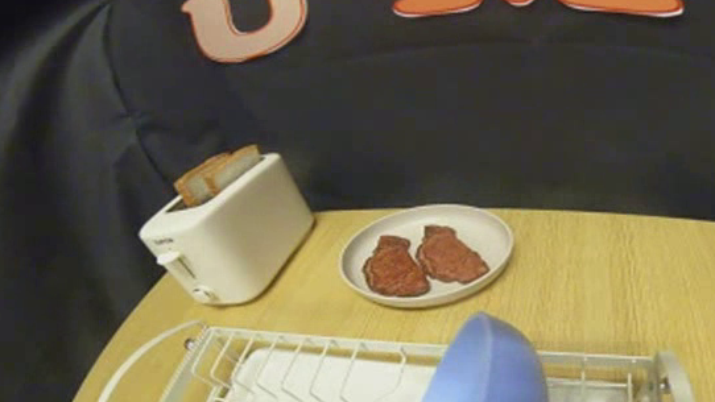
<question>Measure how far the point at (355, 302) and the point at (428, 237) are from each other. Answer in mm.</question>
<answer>The segment joining the point at (355, 302) and the point at (428, 237) has a length of 114mm.</answer>
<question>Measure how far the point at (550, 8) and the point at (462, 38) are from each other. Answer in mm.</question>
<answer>The segment joining the point at (550, 8) and the point at (462, 38) has a length of 105mm.</answer>
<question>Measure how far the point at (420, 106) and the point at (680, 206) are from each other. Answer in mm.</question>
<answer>The segment joining the point at (420, 106) and the point at (680, 206) has a length of 358mm.</answer>
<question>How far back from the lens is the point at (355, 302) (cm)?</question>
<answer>The depth of the point at (355, 302) is 44cm.</answer>
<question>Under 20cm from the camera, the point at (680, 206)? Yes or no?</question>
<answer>No.</answer>
